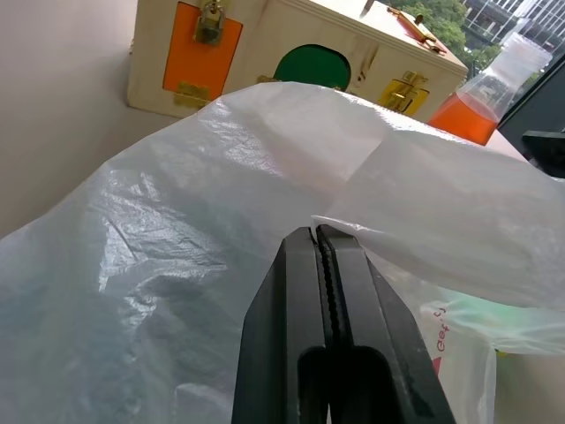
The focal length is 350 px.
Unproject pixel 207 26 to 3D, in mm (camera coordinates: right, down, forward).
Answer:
(-53, -132, 244)

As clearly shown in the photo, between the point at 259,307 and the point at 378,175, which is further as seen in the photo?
the point at 378,175

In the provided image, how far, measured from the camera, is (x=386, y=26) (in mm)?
297

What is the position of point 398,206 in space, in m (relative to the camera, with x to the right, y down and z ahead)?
(0.033, -0.002, 0.100)

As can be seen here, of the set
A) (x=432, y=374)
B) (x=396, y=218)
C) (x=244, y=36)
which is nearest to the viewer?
(x=432, y=374)

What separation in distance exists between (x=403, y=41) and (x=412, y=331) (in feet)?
0.947

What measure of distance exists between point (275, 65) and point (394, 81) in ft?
0.364

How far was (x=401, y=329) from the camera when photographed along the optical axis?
0.204 feet

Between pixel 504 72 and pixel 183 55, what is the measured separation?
0.285 m

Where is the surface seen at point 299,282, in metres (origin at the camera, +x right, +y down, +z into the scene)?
(0.003, 0.013, 0.067)

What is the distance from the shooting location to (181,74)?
267 millimetres

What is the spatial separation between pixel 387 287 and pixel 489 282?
4.8cm

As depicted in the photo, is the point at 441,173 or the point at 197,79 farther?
the point at 197,79

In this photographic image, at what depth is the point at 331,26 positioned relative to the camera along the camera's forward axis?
26.6cm

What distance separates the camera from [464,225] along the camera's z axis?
9.9 cm

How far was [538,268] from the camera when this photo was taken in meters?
0.097

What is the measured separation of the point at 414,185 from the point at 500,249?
0.030 metres

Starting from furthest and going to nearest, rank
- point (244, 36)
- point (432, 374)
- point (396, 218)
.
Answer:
point (244, 36)
point (396, 218)
point (432, 374)

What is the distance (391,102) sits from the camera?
1.081 feet

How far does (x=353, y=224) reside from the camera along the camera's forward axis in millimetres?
95

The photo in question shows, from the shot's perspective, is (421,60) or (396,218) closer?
(396,218)

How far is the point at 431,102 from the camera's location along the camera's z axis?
0.336 m
